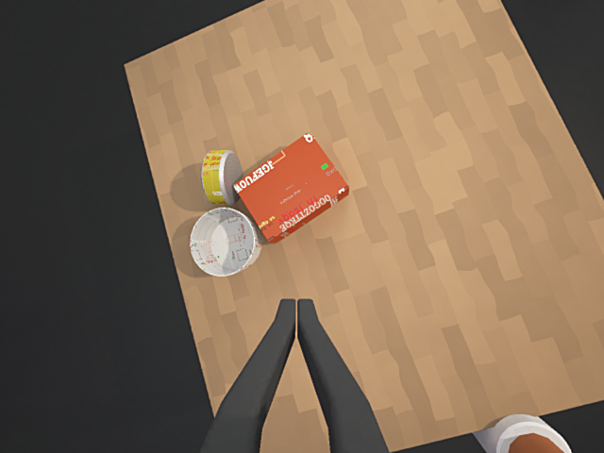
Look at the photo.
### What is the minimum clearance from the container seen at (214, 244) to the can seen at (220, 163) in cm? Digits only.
0.7

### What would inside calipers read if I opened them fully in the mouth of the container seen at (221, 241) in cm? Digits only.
10.0

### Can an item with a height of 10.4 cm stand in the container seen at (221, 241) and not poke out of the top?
No

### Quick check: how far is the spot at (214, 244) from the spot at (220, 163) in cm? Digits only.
14.6

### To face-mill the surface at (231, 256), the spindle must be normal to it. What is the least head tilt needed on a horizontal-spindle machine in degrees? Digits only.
90

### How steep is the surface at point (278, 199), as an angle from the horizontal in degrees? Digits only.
0

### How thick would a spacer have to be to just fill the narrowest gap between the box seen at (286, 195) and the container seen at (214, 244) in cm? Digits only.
0.8

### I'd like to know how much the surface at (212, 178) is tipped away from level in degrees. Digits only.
17

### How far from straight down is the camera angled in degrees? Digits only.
10

